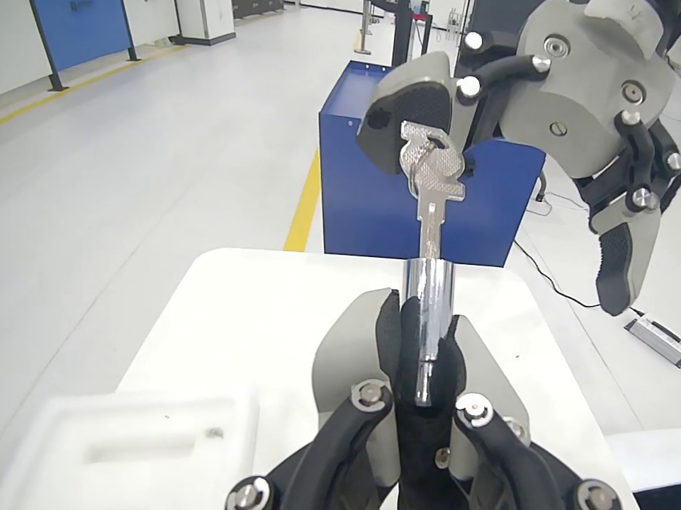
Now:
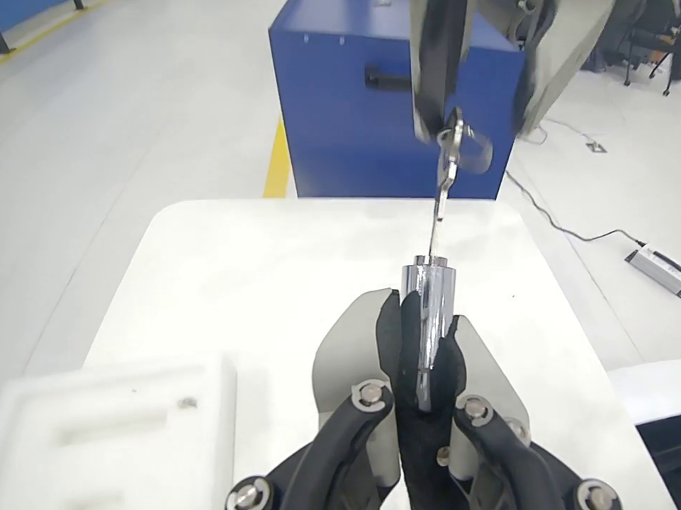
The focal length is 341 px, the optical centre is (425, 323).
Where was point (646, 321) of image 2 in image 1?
[646, 389]
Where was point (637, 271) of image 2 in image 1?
[636, 339]
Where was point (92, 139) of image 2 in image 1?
[132, 179]
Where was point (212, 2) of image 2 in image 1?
[256, 69]
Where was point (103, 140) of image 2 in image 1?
[142, 181]
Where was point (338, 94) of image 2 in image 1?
[372, 169]
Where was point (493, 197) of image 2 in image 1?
[501, 265]
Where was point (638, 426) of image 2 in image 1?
[635, 494]
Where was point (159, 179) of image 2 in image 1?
[190, 221]
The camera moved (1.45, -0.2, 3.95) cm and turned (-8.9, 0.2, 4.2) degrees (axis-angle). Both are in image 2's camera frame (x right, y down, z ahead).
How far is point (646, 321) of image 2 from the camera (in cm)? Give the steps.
Same point in image 1: (646, 389)
Lens distortion: small
With the camera's turn undone = (646, 389) rotated by (8.9, -0.2, -4.2) degrees = (643, 319)
Parallax in x = 643 - 646 = -3 px, too small to triangulate
Depth ≈ 138.1 cm
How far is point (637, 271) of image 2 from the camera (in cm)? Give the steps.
Same point in image 1: (636, 339)
Lens distortion: small
With the camera's turn undone = (636, 339) rotated by (8.9, -0.2, -4.2) degrees = (635, 270)
Parallax in x = 635 - 637 = -2 px, too small to triangulate
Depth ≈ 156.1 cm
